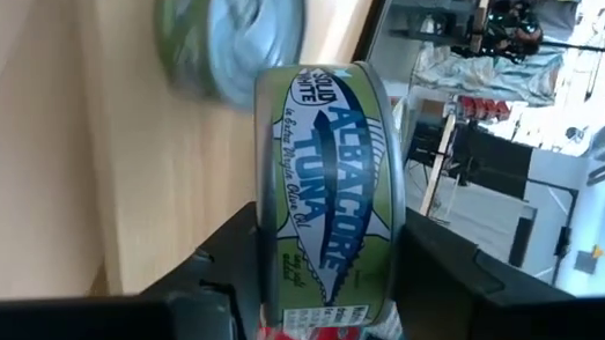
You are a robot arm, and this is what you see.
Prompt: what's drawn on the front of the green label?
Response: a blue and white fish

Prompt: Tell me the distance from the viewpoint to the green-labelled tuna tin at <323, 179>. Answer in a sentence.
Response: The z-distance from the camera to the green-labelled tuna tin at <323, 179> is 0.09 m.

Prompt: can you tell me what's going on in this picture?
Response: a black gripper is holding a green can of albacore tuna near a pale wooden surface, with another can behind it and a cluttered room off to the right.

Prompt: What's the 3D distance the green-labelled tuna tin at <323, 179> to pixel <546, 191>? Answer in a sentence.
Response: Between the green-labelled tuna tin at <323, 179> and pixel <546, 191>, the distance is 5.03 m.

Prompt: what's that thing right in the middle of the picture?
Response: it's a can of solid white albacore tuna in olive oil.

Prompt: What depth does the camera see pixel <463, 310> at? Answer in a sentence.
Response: Pixel <463, 310> lies at roughly 0.07 m from the camera.

